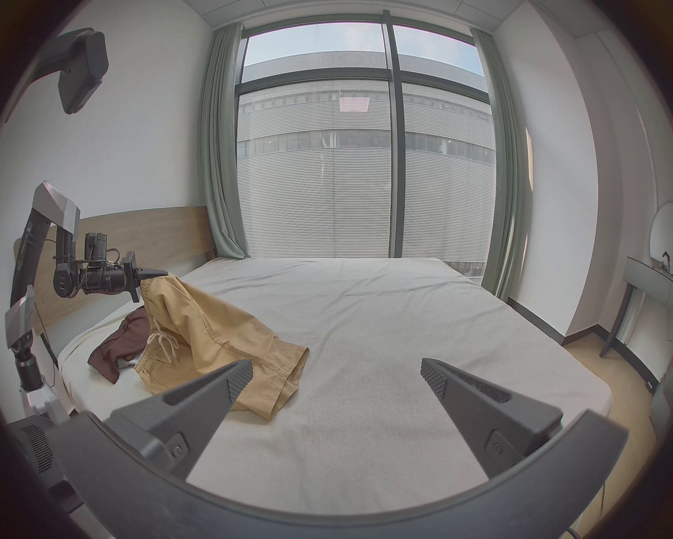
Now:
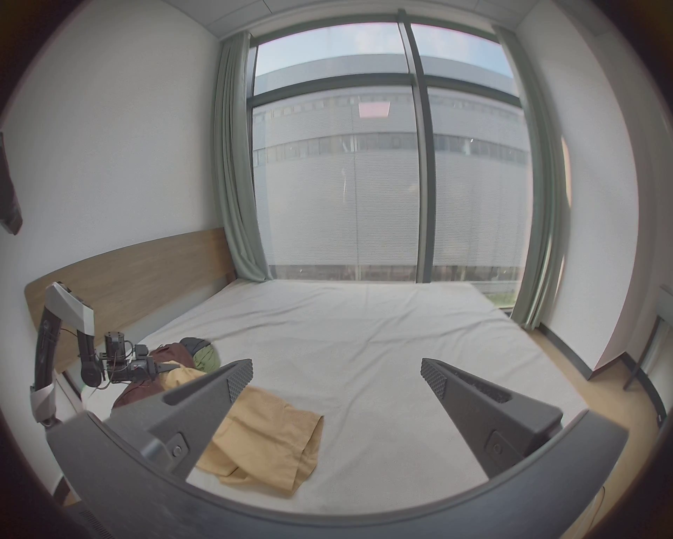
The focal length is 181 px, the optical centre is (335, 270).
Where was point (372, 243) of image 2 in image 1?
[347, 223]
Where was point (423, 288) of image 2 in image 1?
[394, 261]
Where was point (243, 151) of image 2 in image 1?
[229, 134]
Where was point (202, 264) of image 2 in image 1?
[184, 239]
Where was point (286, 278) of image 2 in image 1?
[265, 256]
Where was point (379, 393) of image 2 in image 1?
[354, 327]
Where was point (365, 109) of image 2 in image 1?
[345, 104]
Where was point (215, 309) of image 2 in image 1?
[196, 279]
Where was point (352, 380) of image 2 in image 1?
[328, 319]
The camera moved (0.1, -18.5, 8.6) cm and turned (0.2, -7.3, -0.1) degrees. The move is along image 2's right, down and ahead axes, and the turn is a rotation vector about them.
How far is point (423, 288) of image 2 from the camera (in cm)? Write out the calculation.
Match in image 1: (394, 261)
Lens distortion: small
Without the rotation = (394, 261) rotated by (-0.2, 7.3, 0.1) degrees = (421, 261)
Shift in y = 261 - 288 = -27 px
Pixels from centre = 261 - 270 = -9 px
Depth = (focal length × move down - pixels from centre × move ahead) / shift = (181 × (-18.5) - (-9) × 8.6) / (-27) = (-3348.5 - (-77.4)) / (-27) = -3271.1 / (-27) = 121.2 cm
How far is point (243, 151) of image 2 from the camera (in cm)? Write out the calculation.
Match in image 1: (229, 134)
Lens distortion: too large to triangulate
Depth by eye ≈ 116.6 cm
